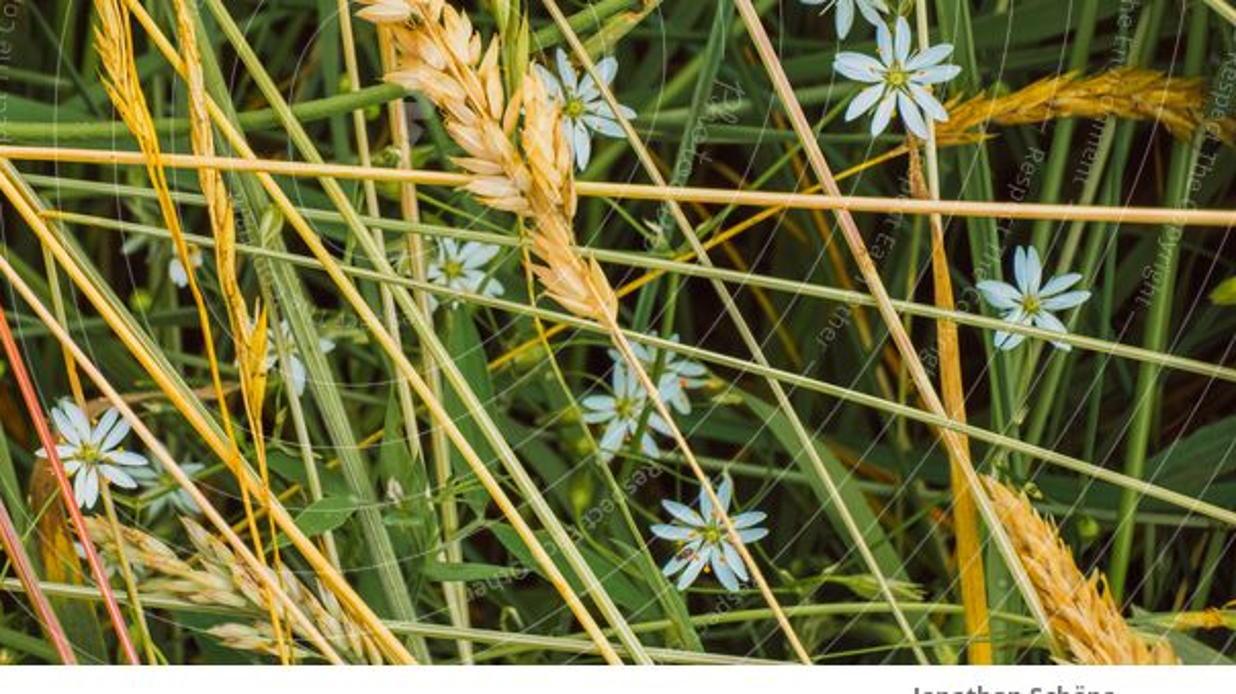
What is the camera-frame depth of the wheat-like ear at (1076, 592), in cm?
58.3
